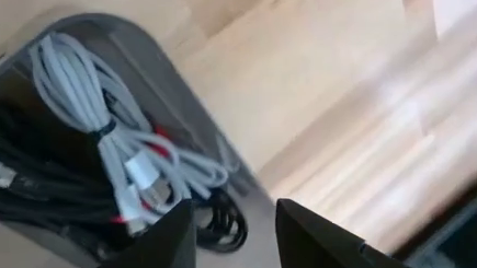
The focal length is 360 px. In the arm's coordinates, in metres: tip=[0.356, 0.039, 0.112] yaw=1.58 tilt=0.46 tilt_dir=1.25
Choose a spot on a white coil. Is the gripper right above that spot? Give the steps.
White coil: pixel (110, 131)
Where the gripper would land: (138, 89)
Gap right in the image: about -0.024 m
Gap up in the image: about -0.009 m
Image right, in the arm's axes = (cos(yaw), sin(yaw)) = (cos(1.58), sin(1.58)) = (-0.009, 1.000)
Image up, in the arm's axes = (-sin(yaw), cos(yaw)) = (-1.000, -0.009)
Move = gap right * image right + gap up * image up = -0.024 * (-0.009, 1.000) + (-0.009) * (-1.000, -0.009) = (0.009, -0.024) m
Target = tip + move = (0.356, 0.039) + (0.009, -0.024) = (0.365, 0.015) m
Length of the move = sqrt(0.009^2 + (-0.024)^2) = 0.026 m
Lined up (within 0.02 m)? 0.026 >= 0.02, so no
